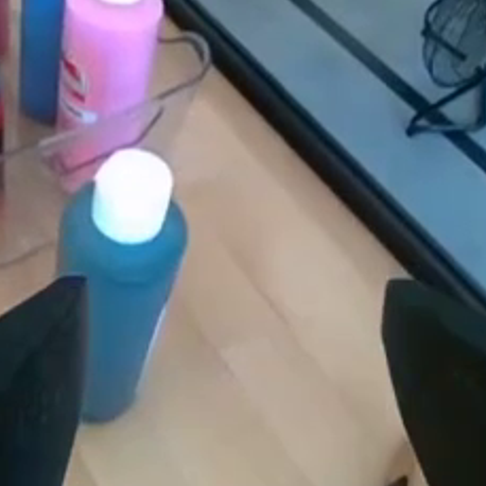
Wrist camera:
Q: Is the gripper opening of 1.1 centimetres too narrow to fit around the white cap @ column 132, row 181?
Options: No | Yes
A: Yes
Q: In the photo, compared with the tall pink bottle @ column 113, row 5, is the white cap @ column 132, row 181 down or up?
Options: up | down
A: down
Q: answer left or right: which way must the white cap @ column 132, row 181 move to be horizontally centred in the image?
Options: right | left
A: right
